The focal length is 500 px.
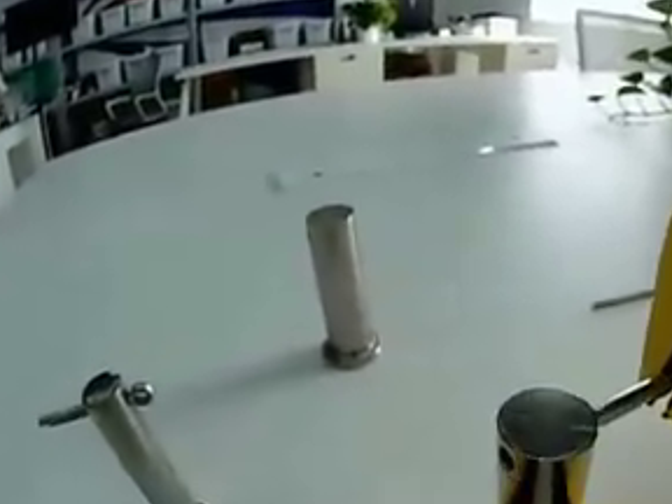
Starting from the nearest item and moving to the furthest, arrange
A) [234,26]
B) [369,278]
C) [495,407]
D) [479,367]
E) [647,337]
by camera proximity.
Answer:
1. [647,337]
2. [495,407]
3. [479,367]
4. [369,278]
5. [234,26]

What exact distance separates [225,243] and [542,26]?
439.4 cm

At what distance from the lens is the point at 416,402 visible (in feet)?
0.60

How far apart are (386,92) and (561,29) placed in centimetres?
356.2

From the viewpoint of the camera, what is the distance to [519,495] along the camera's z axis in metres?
0.09

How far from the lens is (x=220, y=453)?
17.7cm

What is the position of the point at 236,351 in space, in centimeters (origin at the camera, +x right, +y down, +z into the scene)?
(-5.0, 4.5, 23.4)

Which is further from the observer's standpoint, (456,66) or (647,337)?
(456,66)

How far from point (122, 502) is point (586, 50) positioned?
5.551 ft

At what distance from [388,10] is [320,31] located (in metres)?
1.99

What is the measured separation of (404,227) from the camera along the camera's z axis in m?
0.33

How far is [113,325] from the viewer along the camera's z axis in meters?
0.28

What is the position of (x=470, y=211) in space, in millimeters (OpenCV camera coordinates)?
(94, -30, 342)

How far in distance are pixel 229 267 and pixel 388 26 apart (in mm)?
3284

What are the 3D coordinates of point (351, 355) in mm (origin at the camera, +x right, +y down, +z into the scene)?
(6, 43, 208)

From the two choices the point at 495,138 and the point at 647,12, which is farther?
the point at 647,12

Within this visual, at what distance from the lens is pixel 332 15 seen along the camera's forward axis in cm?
488.2

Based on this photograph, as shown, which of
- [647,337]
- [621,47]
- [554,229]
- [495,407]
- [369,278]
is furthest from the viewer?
[621,47]

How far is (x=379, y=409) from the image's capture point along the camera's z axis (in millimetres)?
183

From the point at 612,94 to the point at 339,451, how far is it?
898 mm

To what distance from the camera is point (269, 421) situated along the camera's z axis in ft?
0.62

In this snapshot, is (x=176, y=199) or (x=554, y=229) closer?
(x=554, y=229)

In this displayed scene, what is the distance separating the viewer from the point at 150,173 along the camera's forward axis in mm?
582
